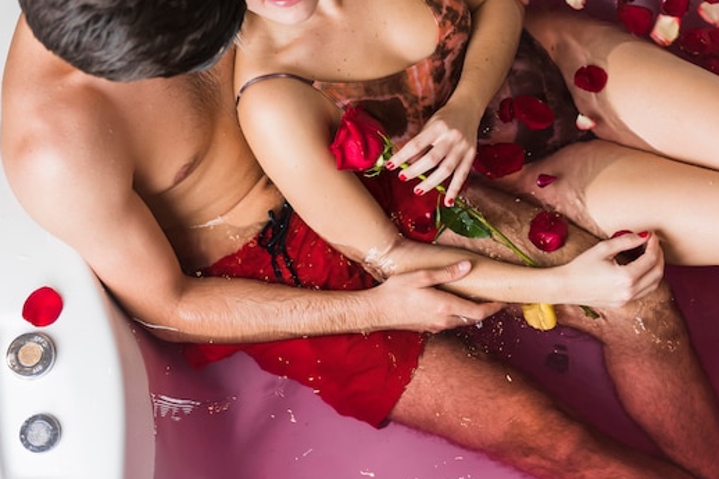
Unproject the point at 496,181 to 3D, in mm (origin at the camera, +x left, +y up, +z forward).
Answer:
(-227, 97, 1659)

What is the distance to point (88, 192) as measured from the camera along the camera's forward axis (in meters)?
1.17

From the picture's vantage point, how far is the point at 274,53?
1.39 meters

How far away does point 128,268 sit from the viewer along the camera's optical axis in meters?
1.30

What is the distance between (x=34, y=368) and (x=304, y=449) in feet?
1.54

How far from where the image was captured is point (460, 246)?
5.16ft

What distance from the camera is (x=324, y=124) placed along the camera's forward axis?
1377 millimetres

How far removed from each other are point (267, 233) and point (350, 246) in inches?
6.2

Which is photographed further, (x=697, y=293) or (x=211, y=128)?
(x=697, y=293)

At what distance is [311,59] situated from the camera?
143cm

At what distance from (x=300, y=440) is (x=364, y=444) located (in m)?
0.10

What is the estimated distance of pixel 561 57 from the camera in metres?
1.71

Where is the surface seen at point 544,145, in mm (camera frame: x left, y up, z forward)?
(-308, 157, 1664)

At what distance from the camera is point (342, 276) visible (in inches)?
61.4

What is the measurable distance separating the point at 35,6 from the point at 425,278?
0.69m

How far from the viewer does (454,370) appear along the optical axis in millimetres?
1538

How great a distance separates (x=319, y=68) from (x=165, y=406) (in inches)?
22.0

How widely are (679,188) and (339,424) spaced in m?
0.64

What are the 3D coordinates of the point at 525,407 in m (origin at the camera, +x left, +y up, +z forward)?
(-0.25, -0.26, 1.52)
